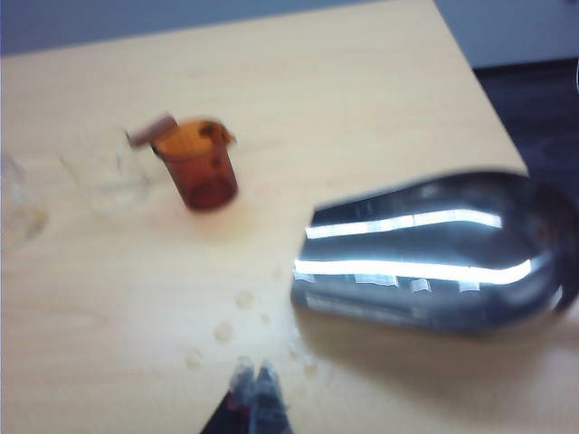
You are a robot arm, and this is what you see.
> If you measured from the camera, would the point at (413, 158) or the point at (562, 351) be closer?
That would be the point at (562, 351).
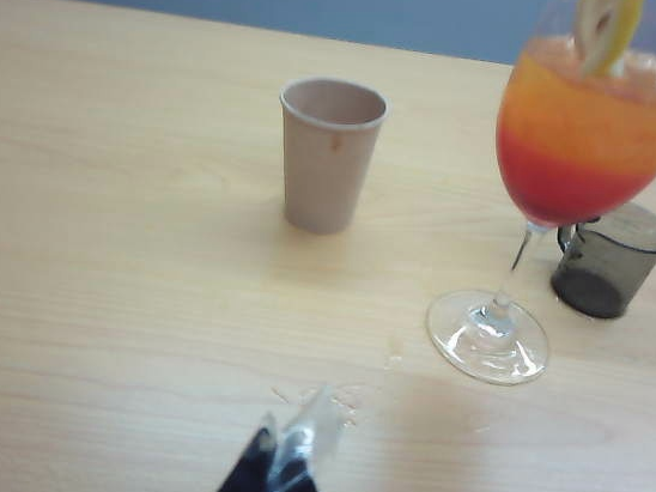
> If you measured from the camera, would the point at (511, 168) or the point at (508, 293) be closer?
That would be the point at (511, 168).
